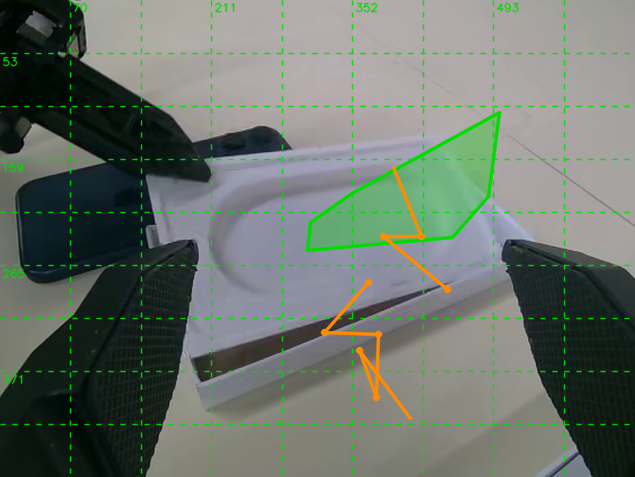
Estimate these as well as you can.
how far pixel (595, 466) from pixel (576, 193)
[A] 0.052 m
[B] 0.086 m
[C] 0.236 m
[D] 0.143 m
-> C
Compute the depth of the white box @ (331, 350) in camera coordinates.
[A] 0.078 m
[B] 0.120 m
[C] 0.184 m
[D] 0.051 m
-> C
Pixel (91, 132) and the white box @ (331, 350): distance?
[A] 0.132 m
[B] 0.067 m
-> A
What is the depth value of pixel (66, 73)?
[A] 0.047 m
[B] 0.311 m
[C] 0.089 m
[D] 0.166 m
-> D
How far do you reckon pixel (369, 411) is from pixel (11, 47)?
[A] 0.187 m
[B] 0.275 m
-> A
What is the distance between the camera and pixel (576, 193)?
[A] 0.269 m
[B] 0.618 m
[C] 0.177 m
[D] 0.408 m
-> A
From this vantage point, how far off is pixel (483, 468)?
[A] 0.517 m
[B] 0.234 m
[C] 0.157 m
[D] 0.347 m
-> C
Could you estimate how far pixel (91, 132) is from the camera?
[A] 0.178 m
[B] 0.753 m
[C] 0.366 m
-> A
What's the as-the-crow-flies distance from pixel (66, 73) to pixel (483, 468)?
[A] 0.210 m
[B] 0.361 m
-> A
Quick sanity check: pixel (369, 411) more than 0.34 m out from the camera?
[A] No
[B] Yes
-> A
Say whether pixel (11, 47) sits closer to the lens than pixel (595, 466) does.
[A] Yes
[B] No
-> B
